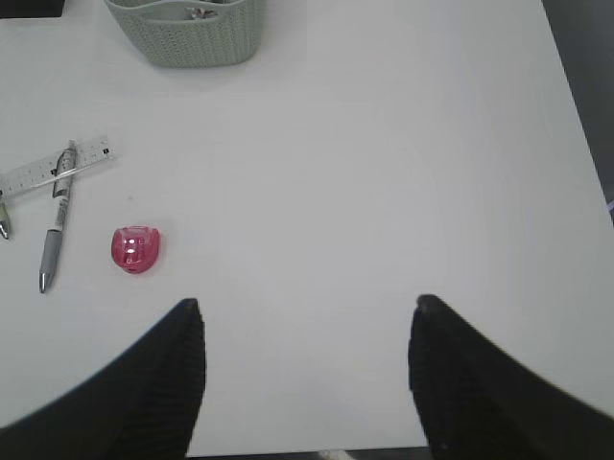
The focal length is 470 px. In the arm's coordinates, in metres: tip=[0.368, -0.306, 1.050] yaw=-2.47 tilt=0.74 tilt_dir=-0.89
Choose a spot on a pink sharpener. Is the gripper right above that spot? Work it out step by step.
Pink sharpener: pixel (135, 244)
Where the gripper would land: (300, 347)
Offset right in the image ≈ -0.141 m
Offset up in the image ≈ 0.086 m
Image right, in the arm's axes = (cos(yaw), sin(yaw)) = (cos(-2.47), sin(-2.47)) = (-0.783, -0.622)
Image up, in the arm's axes = (-sin(yaw), cos(yaw)) = (0.622, -0.783)
Move = offset right * image right + offset up * image up = -0.141 * (-0.783, -0.622) + 0.086 * (0.622, -0.783) = (0.164, 0.020) m
Target = tip + move = (0.368, -0.306) + (0.164, 0.020) = (0.532, -0.286) m
Distance to move = sqrt(0.164^2 + 0.020^2) = 0.165 m
Lined up (within 0.02 m)? 0.165 >= 0.02, so no
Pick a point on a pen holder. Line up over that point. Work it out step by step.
Pen holder: pixel (176, 33)
Where the gripper would land: (300, 347)
Offset right in the image ≈ -0.113 m
Offset up in the image ≈ 0.283 m
Image right, in the arm's axes = (cos(yaw), sin(yaw)) = (cos(-2.47), sin(-2.47)) = (-0.783, -0.622)
Image up, in the arm's axes = (-sin(yaw), cos(yaw)) = (0.622, -0.783)
Move = offset right * image right + offset up * image up = -0.113 * (-0.783, -0.622) + 0.283 * (0.622, -0.783) = (0.265, -0.151) m
Target = tip + move = (0.368, -0.306) + (0.265, -0.151) = (0.633, -0.457) m
Distance to move = sqrt(0.265^2 + (-0.151)^2) = 0.305 m
Lined up before moving (within 0.02 m)? 0.305 >= 0.02, so no
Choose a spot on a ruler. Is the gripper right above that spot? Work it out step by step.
Ruler: pixel (31, 176)
Where the gripper would land: (300, 347)
Offset right in the image ≈ -0.252 m
Offset up in the image ≈ 0.159 m
Image right, in the arm's axes = (cos(yaw), sin(yaw)) = (cos(-2.47), sin(-2.47)) = (-0.783, -0.622)
Image up, in the arm's axes = (-sin(yaw), cos(yaw)) = (0.622, -0.783)
Move = offset right * image right + offset up * image up = -0.252 * (-0.783, -0.622) + 0.159 * (0.622, -0.783) = (0.296, 0.032) m
Target = tip + move = (0.368, -0.306) + (0.296, 0.032) = (0.664, -0.274) m
Distance to move = sqrt(0.296^2 + 0.032^2) = 0.298 m
Lined up (within 0.02 m)? 0.298 >= 0.02, so no
